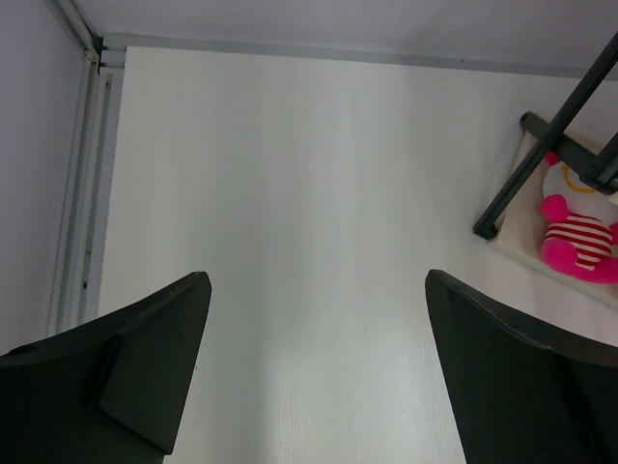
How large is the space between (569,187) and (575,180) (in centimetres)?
1.2

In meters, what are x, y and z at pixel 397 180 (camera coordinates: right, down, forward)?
(0.127, -0.080, 0.576)

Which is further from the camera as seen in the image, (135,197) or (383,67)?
(383,67)

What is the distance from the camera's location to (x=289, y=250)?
0.528m

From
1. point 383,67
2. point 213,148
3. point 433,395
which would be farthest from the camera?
point 383,67

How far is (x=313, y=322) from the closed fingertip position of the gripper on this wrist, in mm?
374

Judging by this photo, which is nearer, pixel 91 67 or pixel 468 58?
pixel 91 67

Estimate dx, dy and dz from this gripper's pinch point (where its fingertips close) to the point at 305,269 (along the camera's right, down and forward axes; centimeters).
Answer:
(-1.3, 3.2, 37.6)

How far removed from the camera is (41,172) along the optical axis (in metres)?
0.481

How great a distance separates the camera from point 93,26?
0.568 metres

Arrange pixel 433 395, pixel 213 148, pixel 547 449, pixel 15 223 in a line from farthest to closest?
pixel 213 148
pixel 433 395
pixel 15 223
pixel 547 449

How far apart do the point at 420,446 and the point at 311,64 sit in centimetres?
58.2

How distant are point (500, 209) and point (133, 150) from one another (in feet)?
1.748

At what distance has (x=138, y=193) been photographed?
0.522 meters

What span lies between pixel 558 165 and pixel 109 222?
2.074 feet

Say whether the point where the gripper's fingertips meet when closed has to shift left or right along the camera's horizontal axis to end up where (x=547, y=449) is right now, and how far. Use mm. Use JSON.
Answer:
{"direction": "right", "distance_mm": 45}

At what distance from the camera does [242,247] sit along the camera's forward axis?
1.711 ft

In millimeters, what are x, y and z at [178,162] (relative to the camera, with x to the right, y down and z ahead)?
(-195, -100, 540)

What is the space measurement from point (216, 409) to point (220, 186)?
29.6 cm

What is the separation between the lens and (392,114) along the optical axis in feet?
1.982

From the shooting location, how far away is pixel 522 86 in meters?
0.650

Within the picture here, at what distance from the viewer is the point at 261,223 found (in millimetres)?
533

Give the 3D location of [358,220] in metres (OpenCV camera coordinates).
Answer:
(0.065, -0.017, 0.552)

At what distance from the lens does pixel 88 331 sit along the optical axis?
0.088 m

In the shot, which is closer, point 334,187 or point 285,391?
point 285,391

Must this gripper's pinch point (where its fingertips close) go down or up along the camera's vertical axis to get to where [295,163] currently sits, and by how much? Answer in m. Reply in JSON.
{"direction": "up", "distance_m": 0.121}

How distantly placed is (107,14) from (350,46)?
1.222 ft
